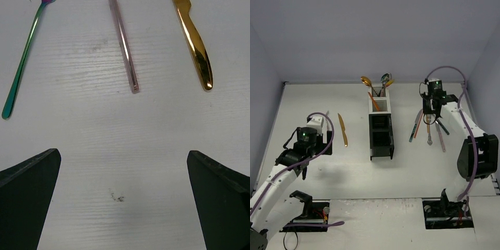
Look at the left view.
From the lens, the gold knife at pixel (194, 51) is about 0.265 m away.
From the lens, the spot at pixel (198, 238) is about 0.265 m away.
From the lens, the spot at pixel (183, 169) is about 0.267 m away.
From the lens, the spot at pixel (169, 55) is about 0.270 m away.
From the lens, the spot at pixel (165, 222) is about 0.267 m away.
